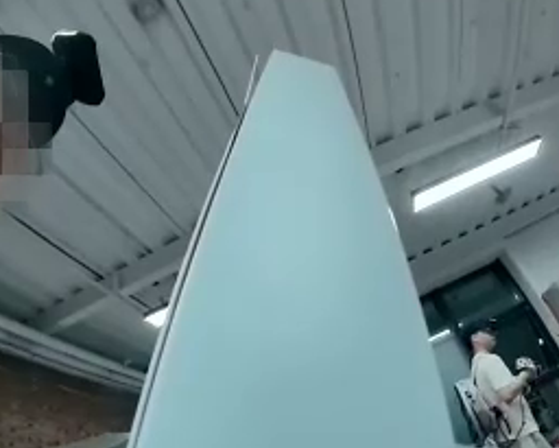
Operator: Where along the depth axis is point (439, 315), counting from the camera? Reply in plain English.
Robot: 4.14 m or so.
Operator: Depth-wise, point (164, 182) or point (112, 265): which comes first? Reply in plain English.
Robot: Point (164, 182) is closest.
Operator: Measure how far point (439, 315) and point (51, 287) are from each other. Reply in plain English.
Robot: About 4.65 m.
